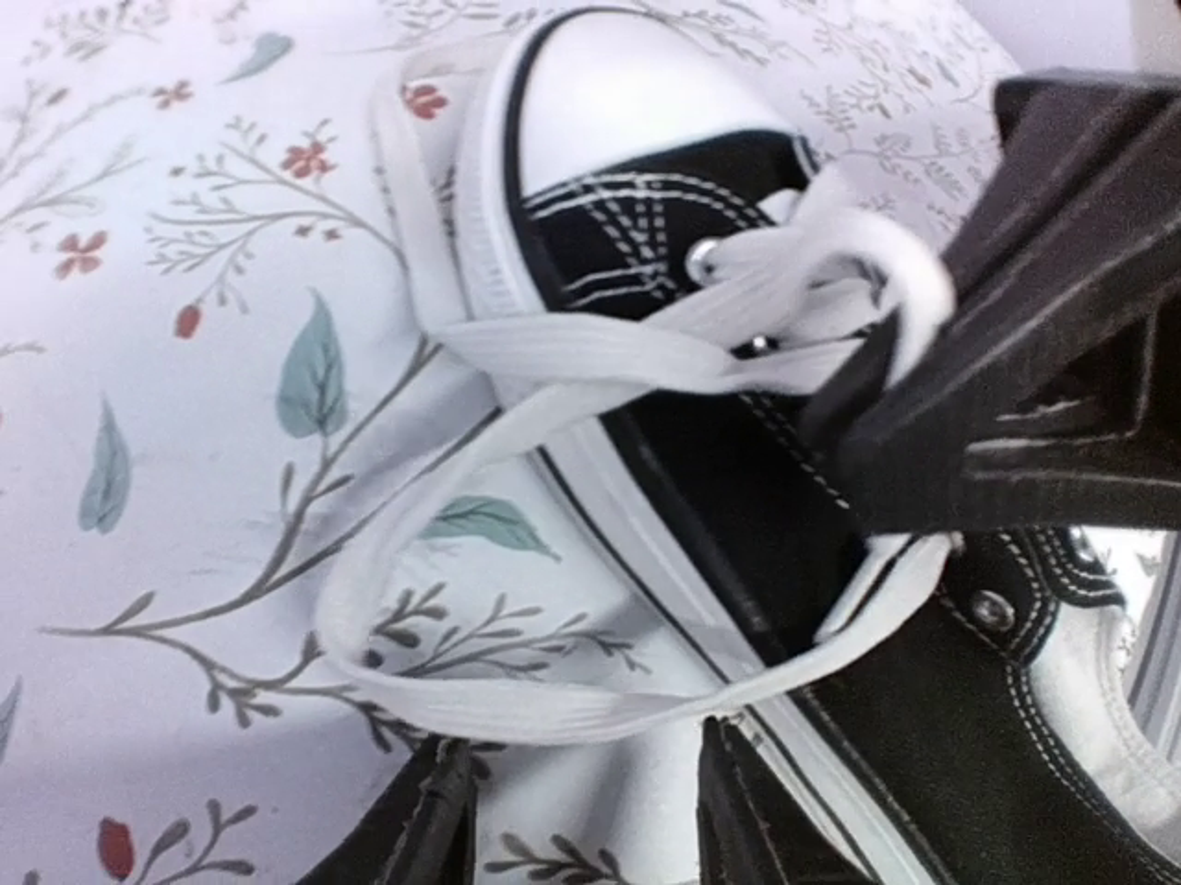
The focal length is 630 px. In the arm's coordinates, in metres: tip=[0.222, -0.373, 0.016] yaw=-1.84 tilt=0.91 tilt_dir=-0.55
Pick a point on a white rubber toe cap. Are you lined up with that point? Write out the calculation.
White rubber toe cap: at (637, 93)
Going straight down, the gripper lands at: (568, 747)
Gap right in the image ≈ -0.001 m
Gap up in the image ≈ 0.116 m
Image right, in the arm's axes = (cos(yaw), sin(yaw)) = (cos(-1.84), sin(-1.84)) = (-0.266, -0.964)
Image up, in the arm's axes = (-sin(yaw), cos(yaw)) = (0.964, -0.266)
Move = gap right · image right + gap up · image up = -0.001 · (-0.266, -0.964) + 0.116 · (0.964, -0.266) = (0.112, -0.030) m
New position = tip + move = (0.222, -0.373) + (0.112, -0.030) = (0.334, -0.403) m
Length of the move = √(0.112² + (-0.030)²) = 0.116 m
Lined up (within 0.02 m)? 0.116 ≥ 0.02, so no
